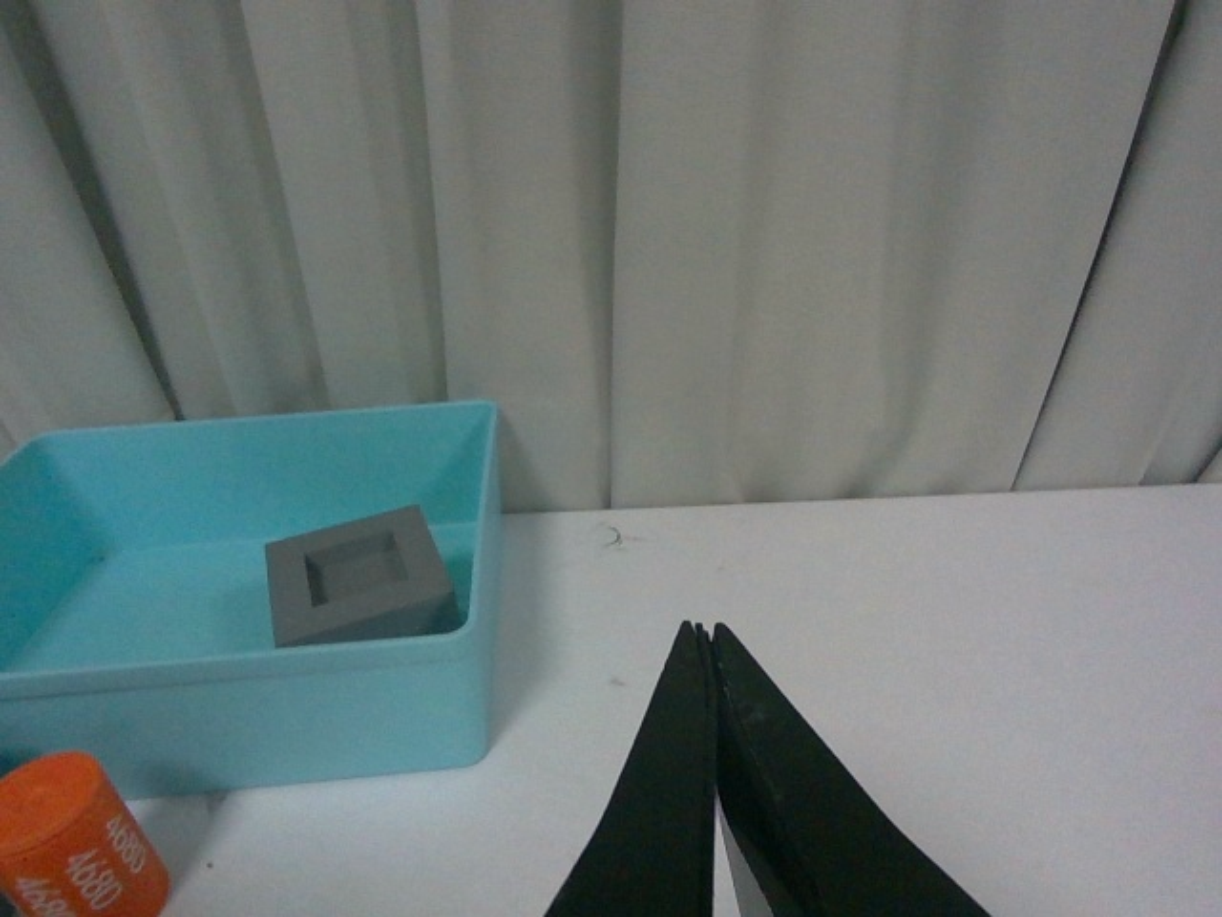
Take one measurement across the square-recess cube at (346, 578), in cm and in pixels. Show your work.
Actual size ≈ 9.1 cm
Opposite edges: (271, 587), (443, 568)
Size in pixels = √((443 − 271)² + (587 − 568)²) = 173 px
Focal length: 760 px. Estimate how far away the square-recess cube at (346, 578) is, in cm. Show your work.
Distance from the camera = focal length × actual size / size in pixels = 760 × 9.1 / 173 = 40.0 cm
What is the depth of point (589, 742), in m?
0.413
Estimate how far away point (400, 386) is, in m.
0.528
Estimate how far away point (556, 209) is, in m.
0.463
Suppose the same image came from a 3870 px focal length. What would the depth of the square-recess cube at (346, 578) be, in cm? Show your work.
Distance from the camera = focal length × actual size / size in pixels = 3870 × 9.1 / 173 = 203.6 cm
